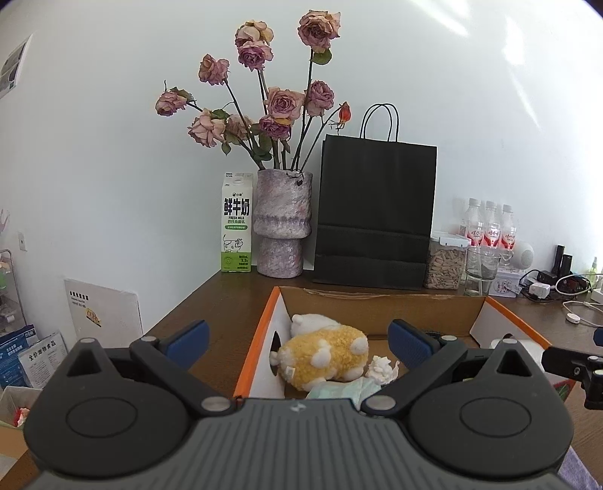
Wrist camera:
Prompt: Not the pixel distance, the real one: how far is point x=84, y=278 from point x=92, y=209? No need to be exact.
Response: around 27 cm

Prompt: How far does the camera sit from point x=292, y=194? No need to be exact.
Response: around 58 cm

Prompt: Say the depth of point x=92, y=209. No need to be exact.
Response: around 77 cm

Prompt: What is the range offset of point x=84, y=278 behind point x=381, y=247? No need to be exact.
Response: around 24 cm

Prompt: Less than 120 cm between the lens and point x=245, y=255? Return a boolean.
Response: true

